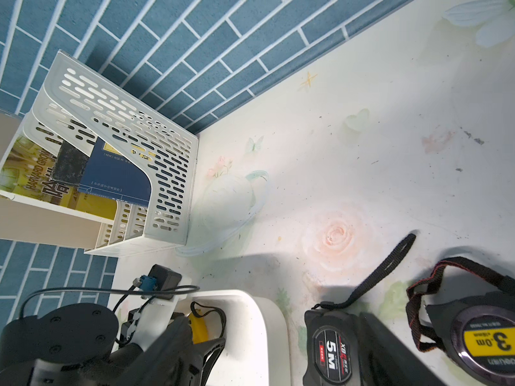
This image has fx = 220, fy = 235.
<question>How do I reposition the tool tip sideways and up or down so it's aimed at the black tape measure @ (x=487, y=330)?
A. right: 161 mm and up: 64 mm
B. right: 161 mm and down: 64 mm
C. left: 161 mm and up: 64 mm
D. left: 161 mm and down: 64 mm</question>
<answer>B.</answer>
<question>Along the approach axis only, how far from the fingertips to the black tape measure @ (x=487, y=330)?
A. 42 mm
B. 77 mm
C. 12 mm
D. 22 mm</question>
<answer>A.</answer>
